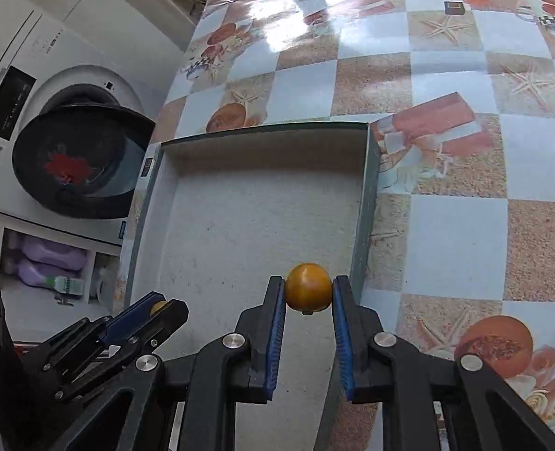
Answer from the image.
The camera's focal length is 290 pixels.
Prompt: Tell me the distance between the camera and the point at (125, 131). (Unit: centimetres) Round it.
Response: 54 centimeters

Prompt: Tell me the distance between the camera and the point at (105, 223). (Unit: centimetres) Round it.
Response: 87 centimeters

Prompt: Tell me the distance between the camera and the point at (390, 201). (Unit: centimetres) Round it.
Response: 18 centimeters

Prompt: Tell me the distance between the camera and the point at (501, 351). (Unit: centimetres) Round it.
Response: 12 centimeters

